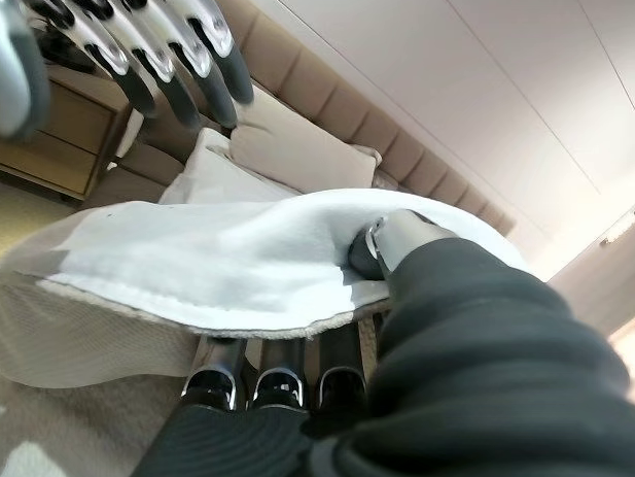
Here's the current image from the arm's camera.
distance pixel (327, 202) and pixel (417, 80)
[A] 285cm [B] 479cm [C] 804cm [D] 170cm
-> D
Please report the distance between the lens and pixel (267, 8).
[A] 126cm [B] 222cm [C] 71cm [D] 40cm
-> A
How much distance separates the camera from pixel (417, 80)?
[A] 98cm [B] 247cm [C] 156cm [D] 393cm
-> C
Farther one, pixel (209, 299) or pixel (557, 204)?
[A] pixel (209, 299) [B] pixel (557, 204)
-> B
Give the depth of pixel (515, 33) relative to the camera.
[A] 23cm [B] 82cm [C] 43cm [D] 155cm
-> D
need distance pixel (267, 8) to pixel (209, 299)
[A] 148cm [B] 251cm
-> A
